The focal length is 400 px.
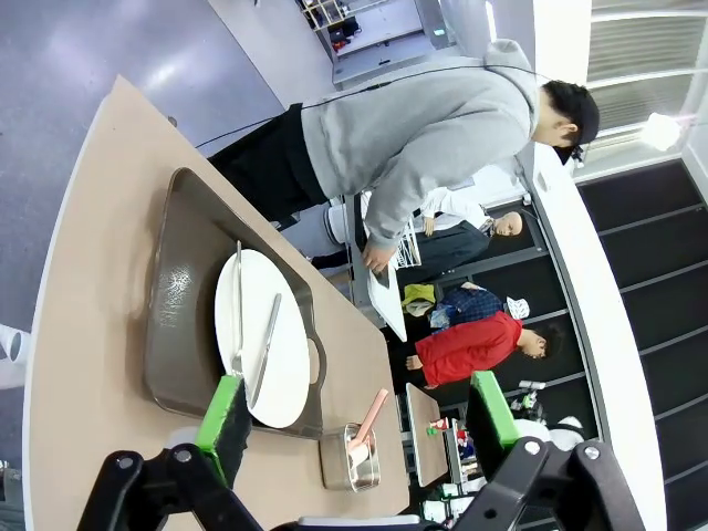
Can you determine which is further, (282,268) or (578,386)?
(578,386)

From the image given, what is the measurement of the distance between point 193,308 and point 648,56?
394.1 cm

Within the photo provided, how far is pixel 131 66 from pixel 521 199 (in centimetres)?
392.7

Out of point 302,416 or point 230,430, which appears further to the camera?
point 302,416

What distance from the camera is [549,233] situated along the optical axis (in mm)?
3901

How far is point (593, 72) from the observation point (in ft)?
9.144

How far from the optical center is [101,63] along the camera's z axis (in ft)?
4.095

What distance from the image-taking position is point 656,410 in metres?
2.785

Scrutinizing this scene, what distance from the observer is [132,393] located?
0.317 metres

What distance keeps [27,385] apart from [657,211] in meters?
4.763

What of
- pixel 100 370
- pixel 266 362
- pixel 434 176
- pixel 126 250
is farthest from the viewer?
pixel 434 176

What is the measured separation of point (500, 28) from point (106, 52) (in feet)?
8.858

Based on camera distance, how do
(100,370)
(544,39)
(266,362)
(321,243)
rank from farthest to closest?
1. (321,243)
2. (544,39)
3. (266,362)
4. (100,370)

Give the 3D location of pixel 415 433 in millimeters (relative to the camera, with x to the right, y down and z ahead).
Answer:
(343, 896, 2092)

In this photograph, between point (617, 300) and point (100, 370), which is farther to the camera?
point (617, 300)

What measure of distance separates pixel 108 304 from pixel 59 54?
1.387 meters

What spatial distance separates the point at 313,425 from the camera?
632 mm

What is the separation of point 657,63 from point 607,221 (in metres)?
1.741

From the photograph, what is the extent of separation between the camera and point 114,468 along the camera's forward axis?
0.085 metres

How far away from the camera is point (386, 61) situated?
4.418 metres

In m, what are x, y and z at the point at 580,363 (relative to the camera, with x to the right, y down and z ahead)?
(2.200, 0.891, 3.408)

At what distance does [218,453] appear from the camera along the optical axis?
0.104 m

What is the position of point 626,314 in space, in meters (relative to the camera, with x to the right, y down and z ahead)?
(2.619, 0.414, 3.222)
